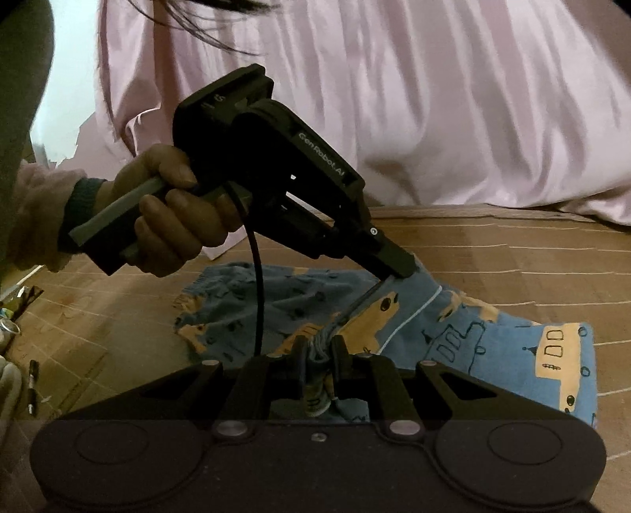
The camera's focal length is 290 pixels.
Identify whichever of the pink sheet at column 434, row 99 and the woven bamboo mat at column 532, row 257 lies farther from the camera.
the pink sheet

Can you tell if point column 186, row 75 is closer to the camera than the blue pants at column 513, row 347? True or false?
false

Which is closer: point column 467, row 178, point column 324, row 437?
point column 324, row 437

Going by depth from the camera, is point column 327, row 302 the nearer one relative to point column 427, row 236? True or false?
true

What's the depth to point column 521, row 120 (centimeters)? A rough figure will do. Spell it out.
thirty-five centimetres

Estimate depth: point column 102, row 379. Answer in centimeters. A rough figure will do. Spell it out.
twenty-seven centimetres

Quick check: how far is the woven bamboo mat at column 532, row 257 from the pink sheet at column 434, row 99 (centimeters)? A rough figure will do. Spell it out.
twenty-eight centimetres

How far is the blue pants at column 513, row 347 to point column 327, row 302 (centimeters)? A rough figure will do. Spell it out.
nineteen centimetres

